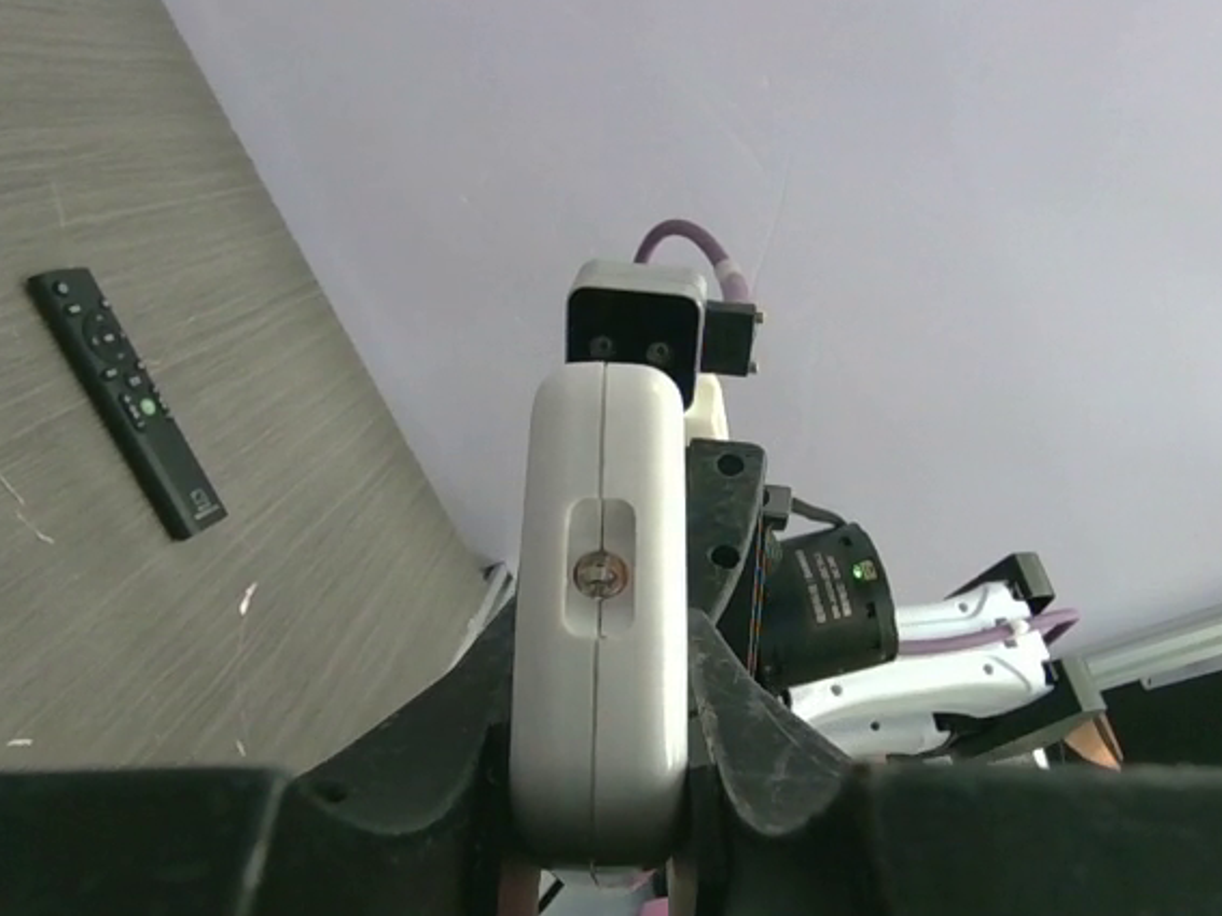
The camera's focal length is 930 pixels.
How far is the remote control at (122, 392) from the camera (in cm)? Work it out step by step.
Physical size ≈ 15.0 cm
Edges: (53, 272), (202, 529)
Size in the image = √((202 - 53)² + (529 - 272)²) = 297 px
Depth = focal length × physical size / size in the image = 930 × 15.0 / 297 = 47.0 cm
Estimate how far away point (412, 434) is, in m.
0.813
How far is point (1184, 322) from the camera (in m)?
0.728
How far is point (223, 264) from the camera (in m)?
0.635
